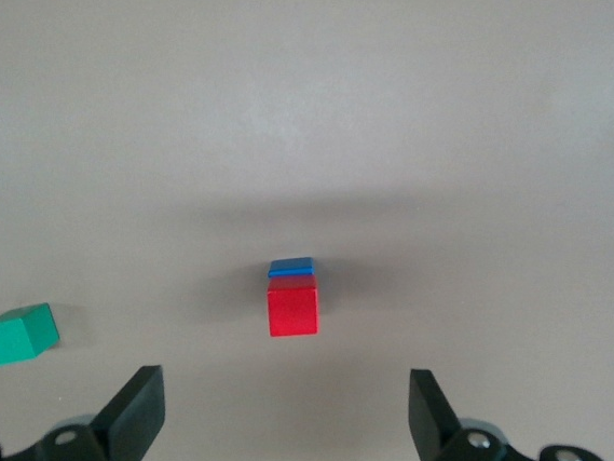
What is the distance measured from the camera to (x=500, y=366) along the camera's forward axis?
0.53 meters

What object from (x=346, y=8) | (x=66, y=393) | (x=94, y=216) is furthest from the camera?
(x=66, y=393)

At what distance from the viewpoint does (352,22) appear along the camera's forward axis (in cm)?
45.6

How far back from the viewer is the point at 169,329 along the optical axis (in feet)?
1.69

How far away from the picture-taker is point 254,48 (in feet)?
1.51

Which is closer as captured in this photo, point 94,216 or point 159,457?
point 94,216

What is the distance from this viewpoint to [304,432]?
54.3 centimetres

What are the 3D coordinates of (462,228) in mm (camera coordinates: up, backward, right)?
(3, -499, 187)

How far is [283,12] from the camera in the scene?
0.45 metres

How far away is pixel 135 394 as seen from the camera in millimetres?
130

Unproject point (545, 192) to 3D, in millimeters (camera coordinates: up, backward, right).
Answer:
(46, -492, 287)

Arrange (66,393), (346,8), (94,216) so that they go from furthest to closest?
(66,393)
(94,216)
(346,8)

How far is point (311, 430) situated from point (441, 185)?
0.35 metres

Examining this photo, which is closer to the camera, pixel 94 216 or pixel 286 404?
pixel 94 216

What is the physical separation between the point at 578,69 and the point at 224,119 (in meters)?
0.41

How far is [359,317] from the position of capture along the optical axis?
0.52m

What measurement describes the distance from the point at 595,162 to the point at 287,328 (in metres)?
0.41

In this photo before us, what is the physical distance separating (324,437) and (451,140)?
407 millimetres

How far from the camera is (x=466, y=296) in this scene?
1.685ft

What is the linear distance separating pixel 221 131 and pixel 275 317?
218 mm

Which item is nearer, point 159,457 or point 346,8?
point 346,8

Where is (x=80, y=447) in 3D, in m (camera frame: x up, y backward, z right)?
(-0.054, -0.105, -0.056)

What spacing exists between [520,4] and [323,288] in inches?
15.56
